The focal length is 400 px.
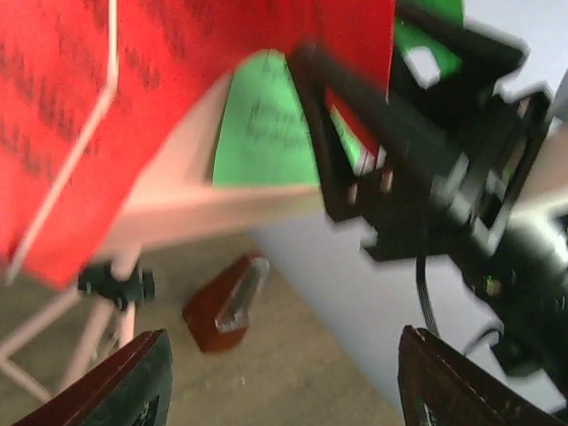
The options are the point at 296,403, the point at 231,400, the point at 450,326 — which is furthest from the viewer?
the point at 450,326

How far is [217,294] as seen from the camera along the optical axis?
2.294 feet

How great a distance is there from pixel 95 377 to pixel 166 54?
170 mm

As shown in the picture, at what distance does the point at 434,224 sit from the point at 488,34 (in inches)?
3.76

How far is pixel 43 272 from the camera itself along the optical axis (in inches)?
6.67

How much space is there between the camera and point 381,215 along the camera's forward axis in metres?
0.161

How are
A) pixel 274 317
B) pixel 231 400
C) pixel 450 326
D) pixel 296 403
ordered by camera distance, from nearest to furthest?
1. pixel 231 400
2. pixel 296 403
3. pixel 450 326
4. pixel 274 317

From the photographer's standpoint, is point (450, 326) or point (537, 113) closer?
point (537, 113)

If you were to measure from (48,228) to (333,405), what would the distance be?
74.0 centimetres

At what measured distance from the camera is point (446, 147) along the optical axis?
141mm

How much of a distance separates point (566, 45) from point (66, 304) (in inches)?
32.07

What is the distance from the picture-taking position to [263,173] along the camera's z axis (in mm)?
297

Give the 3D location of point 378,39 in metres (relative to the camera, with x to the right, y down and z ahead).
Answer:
(0.039, -0.071, 0.160)

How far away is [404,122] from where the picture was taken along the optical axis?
0.143 meters

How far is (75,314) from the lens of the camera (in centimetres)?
64.6

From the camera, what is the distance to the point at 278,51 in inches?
9.32

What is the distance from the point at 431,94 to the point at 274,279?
818mm

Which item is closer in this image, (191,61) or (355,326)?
(191,61)

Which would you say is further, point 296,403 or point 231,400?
point 296,403

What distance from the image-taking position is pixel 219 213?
0.277 m

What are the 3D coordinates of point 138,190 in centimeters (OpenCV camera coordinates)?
(-8.3, -1.3, 22.5)

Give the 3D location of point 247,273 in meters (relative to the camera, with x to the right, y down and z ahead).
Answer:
(-0.060, 0.101, 0.667)
